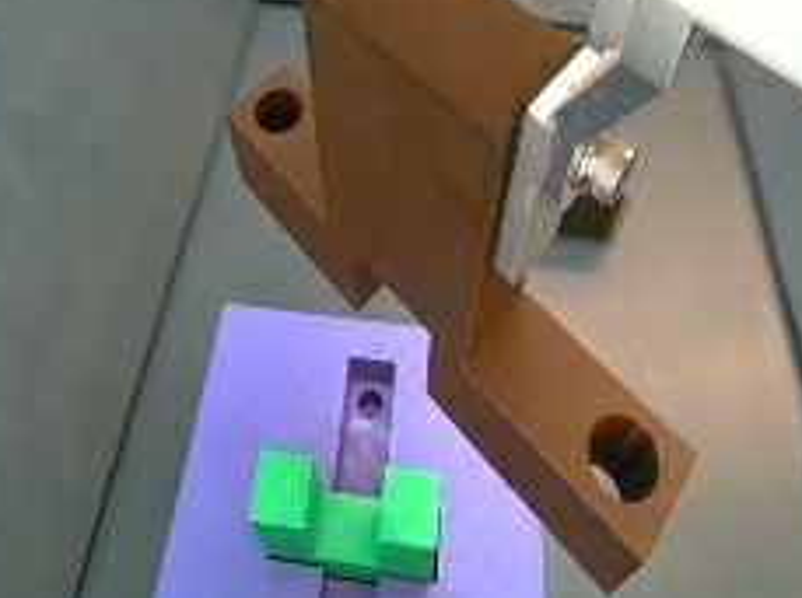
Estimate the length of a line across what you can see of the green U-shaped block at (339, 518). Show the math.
Physical size ≈ 10.2 cm
Edge pixels: (249, 505), (440, 533)
Size in pixels = √((440 − 249)² + (533 − 505)²) = 193 px
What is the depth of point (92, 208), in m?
0.439
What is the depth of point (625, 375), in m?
0.444
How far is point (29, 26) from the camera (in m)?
0.432
